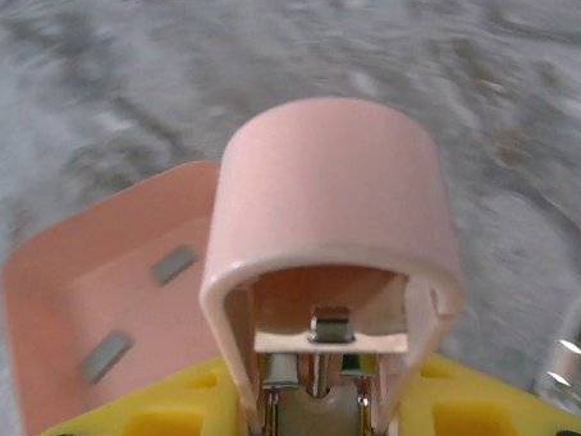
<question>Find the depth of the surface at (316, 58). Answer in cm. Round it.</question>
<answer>The surface at (316, 58) sits about 40 cm away.</answer>
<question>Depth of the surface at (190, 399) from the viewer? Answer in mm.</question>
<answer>The depth is 76 mm.</answer>
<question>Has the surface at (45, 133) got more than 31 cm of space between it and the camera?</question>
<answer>yes</answer>
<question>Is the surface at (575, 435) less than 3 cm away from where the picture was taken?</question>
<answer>no</answer>
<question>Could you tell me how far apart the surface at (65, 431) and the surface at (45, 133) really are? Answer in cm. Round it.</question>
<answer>Just about 37 cm.</answer>
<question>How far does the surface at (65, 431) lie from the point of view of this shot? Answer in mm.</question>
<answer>Somewhere near 69 mm.</answer>
